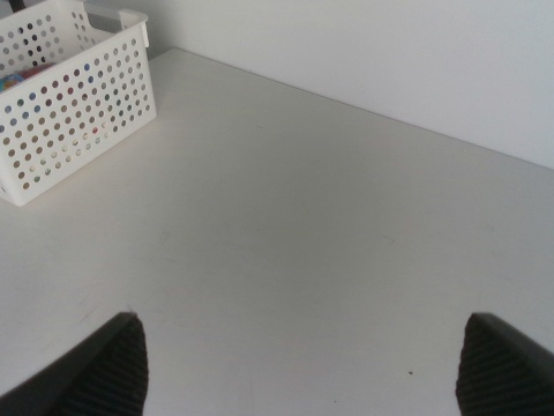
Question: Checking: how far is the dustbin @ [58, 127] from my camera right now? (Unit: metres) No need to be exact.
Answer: 0.61m

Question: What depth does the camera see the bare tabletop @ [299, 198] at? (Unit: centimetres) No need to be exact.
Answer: 61cm

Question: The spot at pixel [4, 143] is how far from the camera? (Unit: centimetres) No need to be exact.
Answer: 55cm

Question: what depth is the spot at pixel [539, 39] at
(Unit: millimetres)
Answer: 566mm

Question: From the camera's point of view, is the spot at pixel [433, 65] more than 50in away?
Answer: no

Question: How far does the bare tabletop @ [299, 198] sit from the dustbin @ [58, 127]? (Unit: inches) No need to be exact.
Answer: 12in

